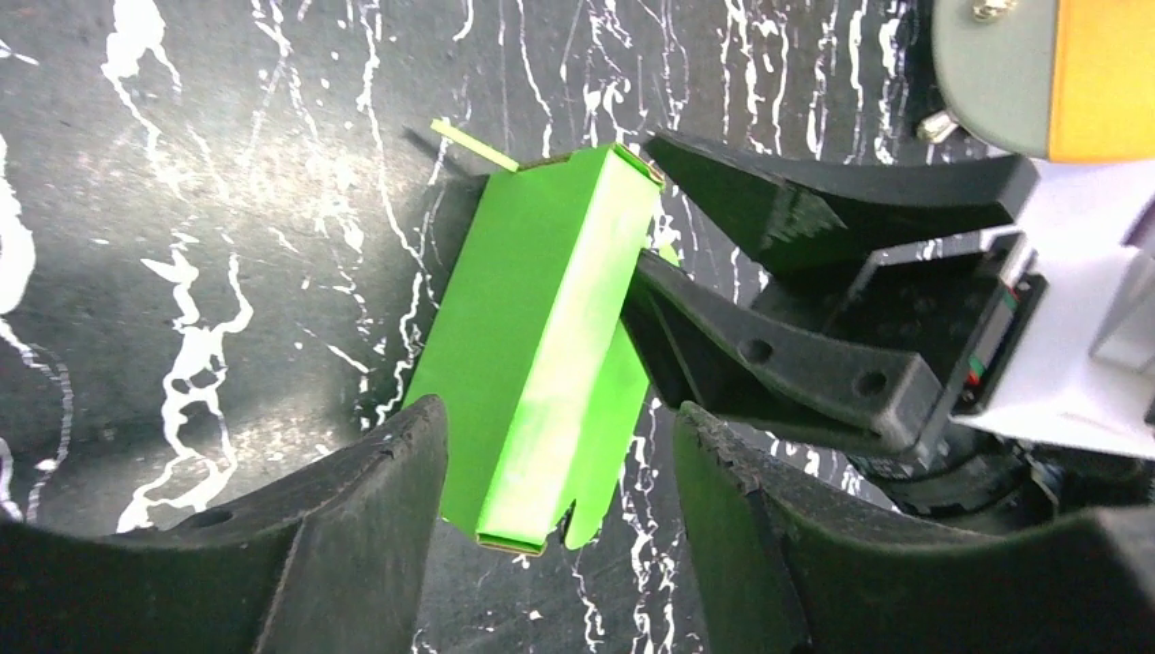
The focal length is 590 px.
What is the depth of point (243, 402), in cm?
19.6
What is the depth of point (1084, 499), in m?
0.180
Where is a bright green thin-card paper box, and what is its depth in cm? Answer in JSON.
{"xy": [538, 339], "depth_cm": 17.8}
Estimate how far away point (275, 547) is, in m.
0.062
